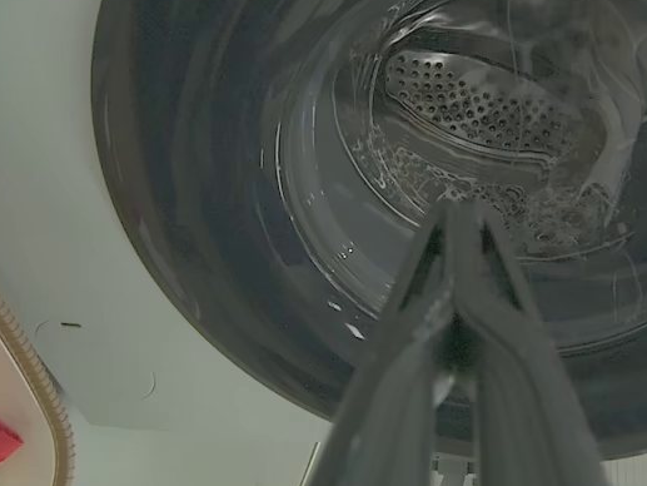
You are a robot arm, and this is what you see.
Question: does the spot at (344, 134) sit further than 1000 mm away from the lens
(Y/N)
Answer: N

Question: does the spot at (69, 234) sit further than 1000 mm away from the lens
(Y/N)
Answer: N

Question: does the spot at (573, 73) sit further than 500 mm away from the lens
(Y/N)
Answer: N

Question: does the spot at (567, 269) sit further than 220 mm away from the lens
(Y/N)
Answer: Y

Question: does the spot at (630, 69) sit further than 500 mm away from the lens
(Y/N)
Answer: N

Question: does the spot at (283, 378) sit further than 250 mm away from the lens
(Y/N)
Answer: Y

